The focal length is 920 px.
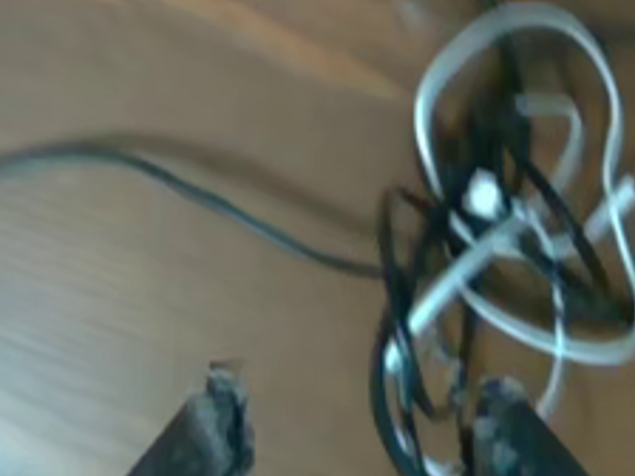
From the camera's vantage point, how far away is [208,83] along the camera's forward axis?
0.370 meters

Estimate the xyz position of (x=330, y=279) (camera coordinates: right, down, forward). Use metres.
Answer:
(0.005, 0.016, 0.379)

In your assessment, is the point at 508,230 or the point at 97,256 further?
the point at 508,230

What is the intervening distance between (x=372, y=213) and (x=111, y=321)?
11.2 centimetres

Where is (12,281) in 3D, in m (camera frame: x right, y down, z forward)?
(-0.116, 0.016, 0.357)

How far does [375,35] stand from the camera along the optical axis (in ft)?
1.254

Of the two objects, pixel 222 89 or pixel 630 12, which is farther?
pixel 630 12

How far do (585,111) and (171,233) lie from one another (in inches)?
7.33

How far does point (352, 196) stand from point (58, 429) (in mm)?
146

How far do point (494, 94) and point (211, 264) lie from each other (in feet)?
0.460

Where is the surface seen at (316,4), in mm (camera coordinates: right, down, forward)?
(0, -98, 378)

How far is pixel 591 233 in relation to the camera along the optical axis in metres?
0.399

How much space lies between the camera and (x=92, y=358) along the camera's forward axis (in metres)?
0.363

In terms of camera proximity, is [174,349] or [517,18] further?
[517,18]

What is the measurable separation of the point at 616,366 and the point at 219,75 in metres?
0.210

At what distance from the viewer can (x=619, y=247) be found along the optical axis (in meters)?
0.401

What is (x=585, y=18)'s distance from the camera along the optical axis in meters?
0.399

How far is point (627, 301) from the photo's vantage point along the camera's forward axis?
15.83 inches

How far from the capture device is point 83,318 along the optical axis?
362 millimetres

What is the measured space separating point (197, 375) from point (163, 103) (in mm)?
108

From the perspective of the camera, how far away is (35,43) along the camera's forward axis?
358 mm
